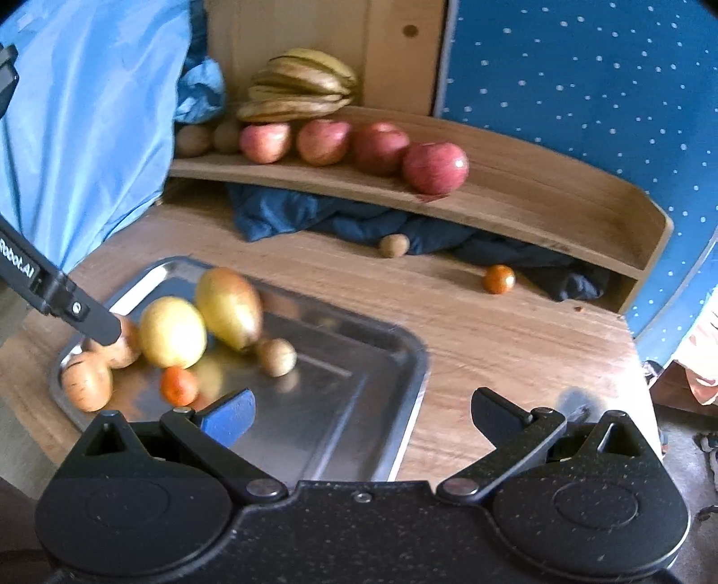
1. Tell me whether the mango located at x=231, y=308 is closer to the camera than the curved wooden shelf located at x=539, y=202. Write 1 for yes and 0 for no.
1
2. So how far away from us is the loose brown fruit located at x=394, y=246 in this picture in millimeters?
Maybe 358 mm.
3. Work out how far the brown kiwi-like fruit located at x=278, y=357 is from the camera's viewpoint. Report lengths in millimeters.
Roughly 241 mm from the viewpoint.
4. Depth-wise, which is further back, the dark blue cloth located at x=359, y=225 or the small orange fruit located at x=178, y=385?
I think the dark blue cloth.
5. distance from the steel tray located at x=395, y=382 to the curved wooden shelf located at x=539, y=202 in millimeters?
Straight line: 295 mm.
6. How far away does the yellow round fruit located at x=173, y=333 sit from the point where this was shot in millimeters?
That's 217 mm.
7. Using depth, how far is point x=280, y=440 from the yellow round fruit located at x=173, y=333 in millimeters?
Approximately 109 mm.
